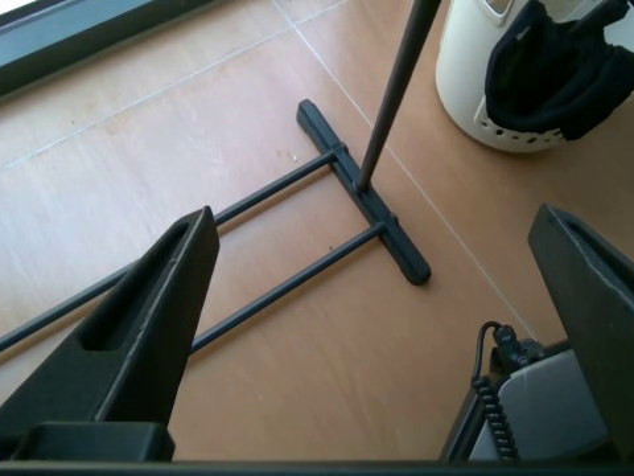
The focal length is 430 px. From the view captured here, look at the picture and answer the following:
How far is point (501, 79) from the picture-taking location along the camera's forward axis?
0.489 metres

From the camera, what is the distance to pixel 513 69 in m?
0.474

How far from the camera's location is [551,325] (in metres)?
0.629

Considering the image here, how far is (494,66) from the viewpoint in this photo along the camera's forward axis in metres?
0.481
